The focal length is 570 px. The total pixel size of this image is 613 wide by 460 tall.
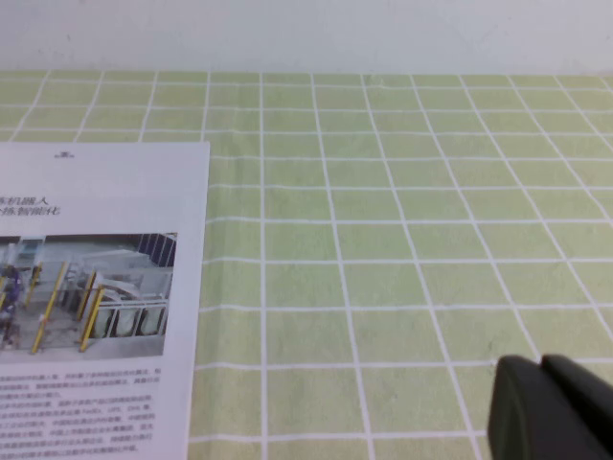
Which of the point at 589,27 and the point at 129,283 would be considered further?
the point at 589,27

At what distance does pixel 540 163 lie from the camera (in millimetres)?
460

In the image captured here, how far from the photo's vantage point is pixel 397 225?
1.281ft

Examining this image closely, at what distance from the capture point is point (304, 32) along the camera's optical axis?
1.773 ft

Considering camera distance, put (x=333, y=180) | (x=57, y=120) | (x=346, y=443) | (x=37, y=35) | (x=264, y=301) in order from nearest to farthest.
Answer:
(x=346, y=443)
(x=264, y=301)
(x=333, y=180)
(x=57, y=120)
(x=37, y=35)

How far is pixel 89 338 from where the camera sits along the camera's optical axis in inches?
11.84

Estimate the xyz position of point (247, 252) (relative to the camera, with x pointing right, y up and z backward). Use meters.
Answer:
(-0.034, -0.004, -0.362)

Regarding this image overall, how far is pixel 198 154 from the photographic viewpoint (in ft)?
1.457

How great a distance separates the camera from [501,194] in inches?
16.70

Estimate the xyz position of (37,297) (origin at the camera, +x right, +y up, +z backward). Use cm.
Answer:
(-14.6, -2.9, -32.2)

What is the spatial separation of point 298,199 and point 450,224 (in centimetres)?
10.7

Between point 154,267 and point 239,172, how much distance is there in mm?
117

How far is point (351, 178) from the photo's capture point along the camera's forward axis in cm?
43.1

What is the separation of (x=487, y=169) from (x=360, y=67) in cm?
18.6

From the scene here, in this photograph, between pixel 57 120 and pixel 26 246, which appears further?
pixel 57 120

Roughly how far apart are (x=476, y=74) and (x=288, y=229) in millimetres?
316

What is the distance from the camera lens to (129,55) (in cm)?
54.3

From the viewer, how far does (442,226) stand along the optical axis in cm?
39.2

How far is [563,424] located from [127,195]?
35.7 centimetres

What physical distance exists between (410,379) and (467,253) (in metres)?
0.112

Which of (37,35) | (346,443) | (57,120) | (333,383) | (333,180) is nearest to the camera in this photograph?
(346,443)

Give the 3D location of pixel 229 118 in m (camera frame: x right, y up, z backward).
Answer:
(-0.062, 0.109, -0.492)

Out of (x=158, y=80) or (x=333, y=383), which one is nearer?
(x=333, y=383)
